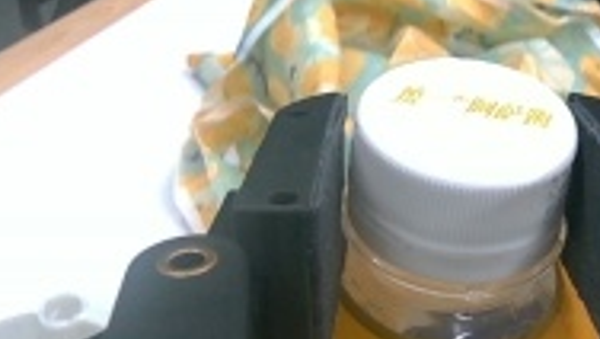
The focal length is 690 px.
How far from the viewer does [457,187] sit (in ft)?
0.268

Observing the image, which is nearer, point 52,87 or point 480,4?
point 480,4

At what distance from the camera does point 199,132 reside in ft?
1.180

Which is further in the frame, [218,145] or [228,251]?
[218,145]

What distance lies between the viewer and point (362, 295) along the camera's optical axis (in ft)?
0.320

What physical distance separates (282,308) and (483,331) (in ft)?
0.092

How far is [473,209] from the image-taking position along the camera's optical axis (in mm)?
82

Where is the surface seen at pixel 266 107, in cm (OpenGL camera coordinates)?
(-1.5, 3.1, -34.6)

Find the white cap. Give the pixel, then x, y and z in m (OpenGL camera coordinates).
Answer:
(464, 167), at (0.020, 0.000, -0.083)

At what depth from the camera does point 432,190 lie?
3.27 inches

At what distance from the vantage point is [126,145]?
411 mm

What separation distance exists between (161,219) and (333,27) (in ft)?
0.422

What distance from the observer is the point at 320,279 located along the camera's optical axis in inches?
3.16

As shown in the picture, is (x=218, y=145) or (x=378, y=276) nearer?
(x=378, y=276)

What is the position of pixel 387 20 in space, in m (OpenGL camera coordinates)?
(0.045, 0.075, -0.345)

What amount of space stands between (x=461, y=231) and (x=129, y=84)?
40.7 centimetres

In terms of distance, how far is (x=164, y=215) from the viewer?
36.1 cm

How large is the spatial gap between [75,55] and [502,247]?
1.498 feet
